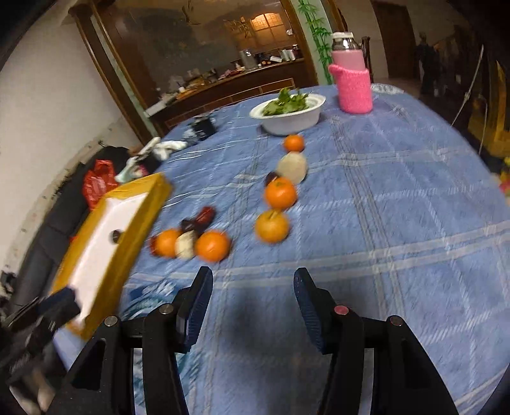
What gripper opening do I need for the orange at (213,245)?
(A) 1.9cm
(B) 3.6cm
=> (B) 3.6cm
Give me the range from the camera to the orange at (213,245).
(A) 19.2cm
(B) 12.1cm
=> (A) 19.2cm
